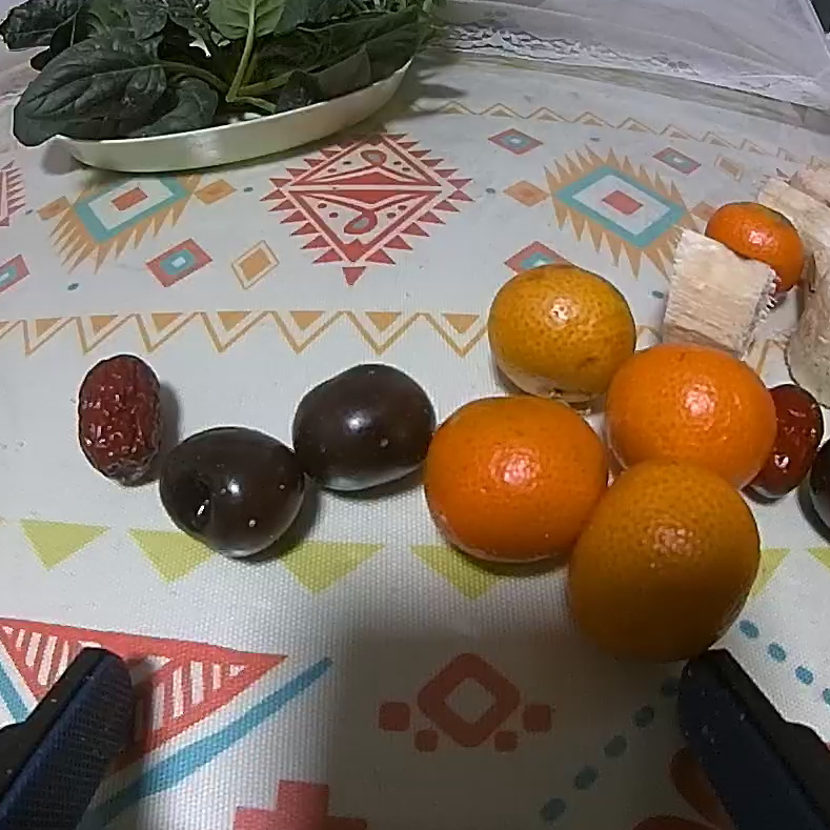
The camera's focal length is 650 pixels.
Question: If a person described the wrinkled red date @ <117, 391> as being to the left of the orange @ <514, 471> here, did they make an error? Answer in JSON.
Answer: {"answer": "no"}

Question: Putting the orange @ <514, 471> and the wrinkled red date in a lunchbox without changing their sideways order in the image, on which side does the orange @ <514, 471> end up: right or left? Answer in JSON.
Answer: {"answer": "right"}

